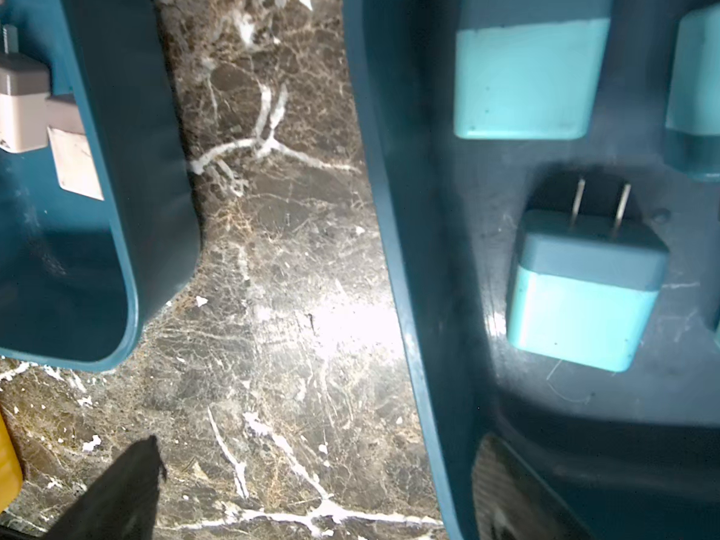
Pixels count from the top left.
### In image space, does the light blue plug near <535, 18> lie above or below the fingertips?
above

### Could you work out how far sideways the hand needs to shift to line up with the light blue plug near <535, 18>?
right by 6.6 centimeters

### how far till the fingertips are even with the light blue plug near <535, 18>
7.1 centimeters

